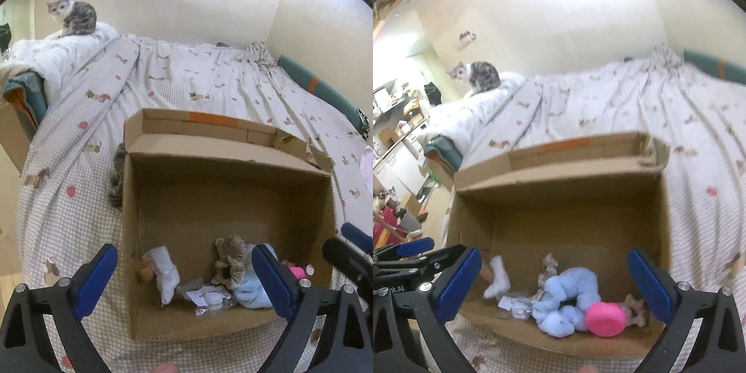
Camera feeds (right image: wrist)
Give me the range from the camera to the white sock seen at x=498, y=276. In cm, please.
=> 24.9 centimetres
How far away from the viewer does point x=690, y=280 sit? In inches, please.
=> 7.0 inches
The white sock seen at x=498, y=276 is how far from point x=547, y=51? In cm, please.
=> 171.0 centimetres
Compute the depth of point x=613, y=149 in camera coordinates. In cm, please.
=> 33.3 centimetres
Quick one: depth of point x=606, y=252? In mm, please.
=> 236 millimetres
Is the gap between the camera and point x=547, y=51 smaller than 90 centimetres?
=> No
